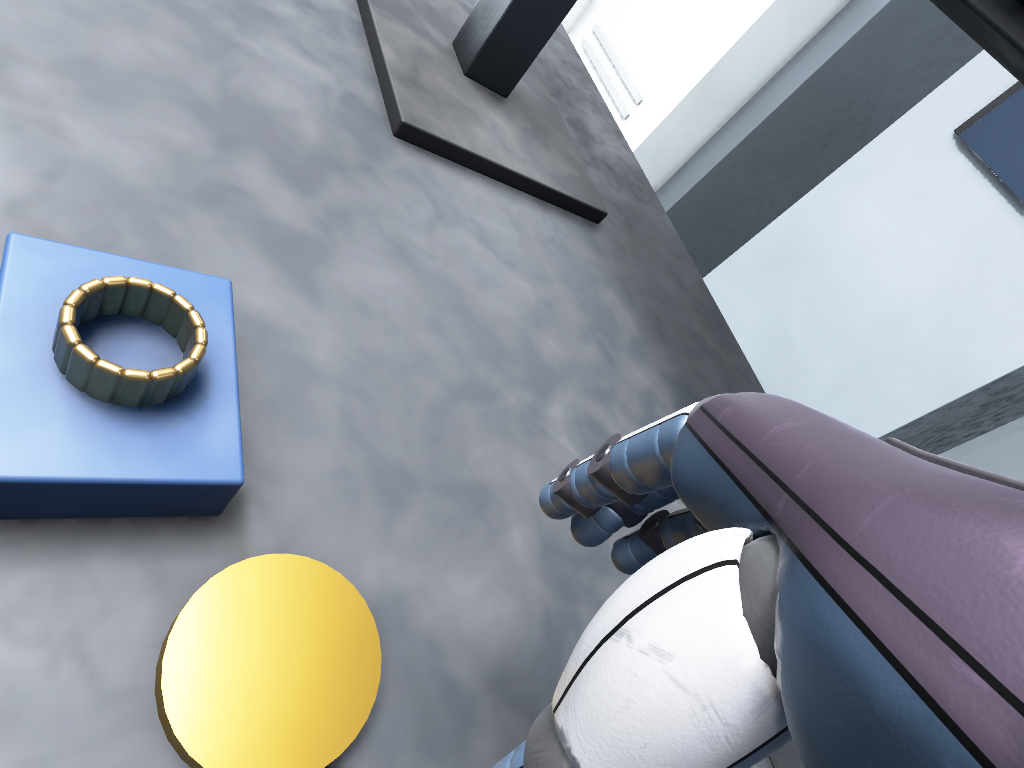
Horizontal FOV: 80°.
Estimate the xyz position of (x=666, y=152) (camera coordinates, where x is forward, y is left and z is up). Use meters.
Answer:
(2.016, -0.514, 0.770)

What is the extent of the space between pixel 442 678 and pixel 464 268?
0.819ft

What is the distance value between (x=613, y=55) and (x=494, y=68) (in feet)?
5.92

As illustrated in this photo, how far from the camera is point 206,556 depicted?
207mm

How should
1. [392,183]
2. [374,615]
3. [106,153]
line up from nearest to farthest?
[374,615] < [106,153] < [392,183]

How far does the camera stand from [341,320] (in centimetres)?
30.5

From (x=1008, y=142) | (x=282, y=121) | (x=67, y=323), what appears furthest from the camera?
(x=1008, y=142)

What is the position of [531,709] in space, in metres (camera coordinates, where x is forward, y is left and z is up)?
(0.251, -0.008, -0.135)

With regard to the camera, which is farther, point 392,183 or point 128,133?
point 392,183

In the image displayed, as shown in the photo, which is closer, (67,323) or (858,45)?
(67,323)

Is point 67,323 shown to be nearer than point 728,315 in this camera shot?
Yes

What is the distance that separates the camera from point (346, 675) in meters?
0.21

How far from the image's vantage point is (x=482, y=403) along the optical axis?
33.6 centimetres

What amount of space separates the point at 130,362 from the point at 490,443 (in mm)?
172

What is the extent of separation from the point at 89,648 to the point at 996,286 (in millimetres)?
1751

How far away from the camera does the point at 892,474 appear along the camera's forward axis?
6.7cm

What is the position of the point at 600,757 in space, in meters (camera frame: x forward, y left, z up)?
(0.076, -0.011, -0.047)

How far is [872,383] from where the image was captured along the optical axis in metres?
1.56

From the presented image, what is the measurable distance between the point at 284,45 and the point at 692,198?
6.231ft

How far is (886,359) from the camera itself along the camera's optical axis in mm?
1541

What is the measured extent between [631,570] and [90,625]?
0.524 feet

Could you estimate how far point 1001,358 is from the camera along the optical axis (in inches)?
53.66

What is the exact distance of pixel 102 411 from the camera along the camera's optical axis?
0.607 ft
